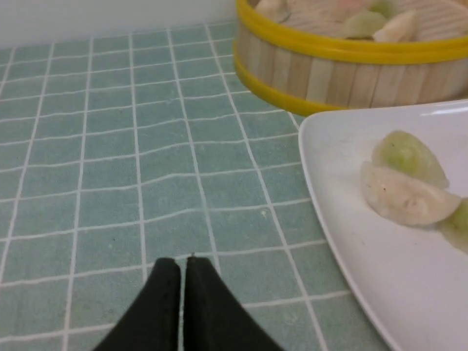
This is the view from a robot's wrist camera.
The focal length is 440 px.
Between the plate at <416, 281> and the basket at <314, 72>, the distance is 186 mm.
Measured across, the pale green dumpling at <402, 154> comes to 25 mm.
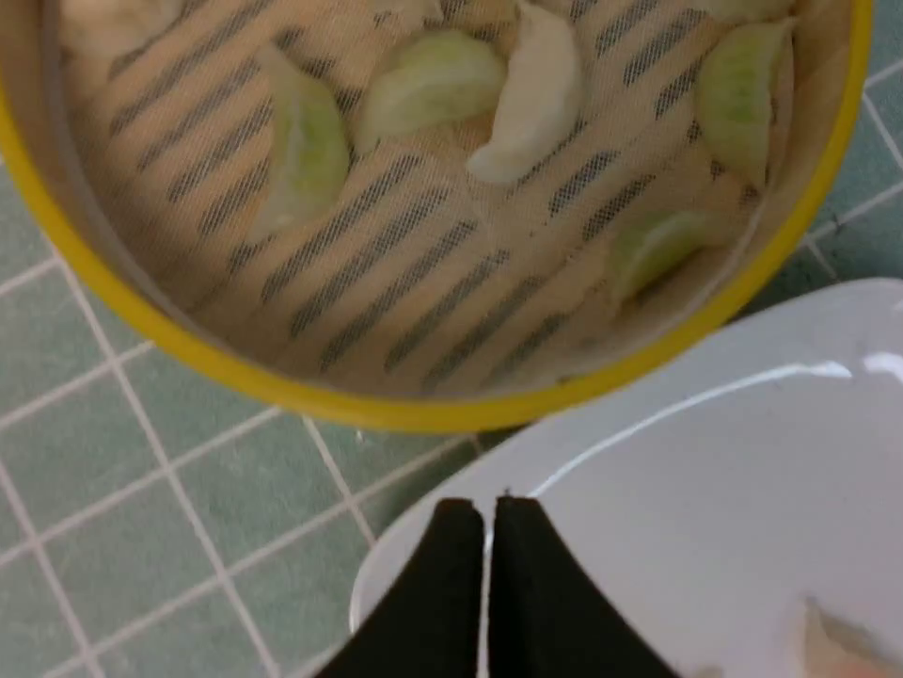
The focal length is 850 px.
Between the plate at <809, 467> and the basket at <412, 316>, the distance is 144 mm.
